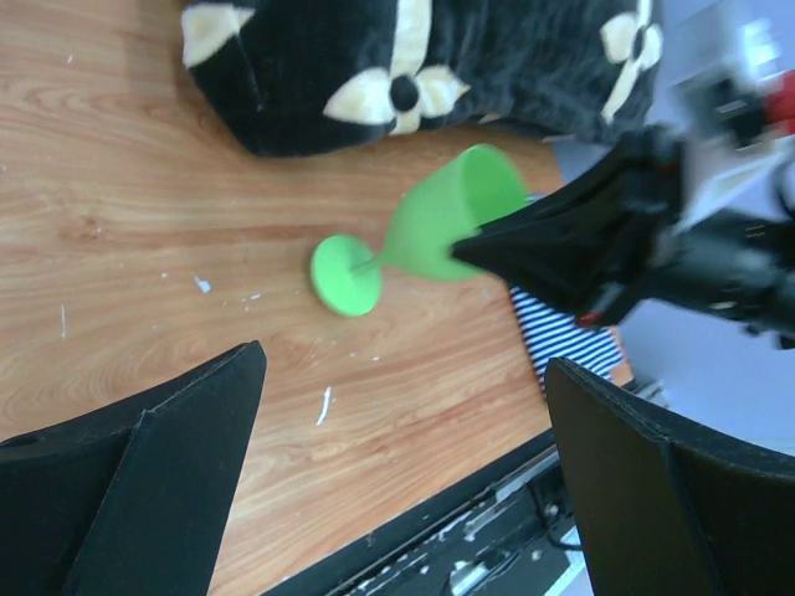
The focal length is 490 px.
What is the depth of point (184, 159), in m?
0.391
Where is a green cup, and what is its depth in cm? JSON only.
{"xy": [478, 189], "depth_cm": 35.1}
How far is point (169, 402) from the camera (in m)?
0.096
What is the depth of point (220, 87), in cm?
35.2
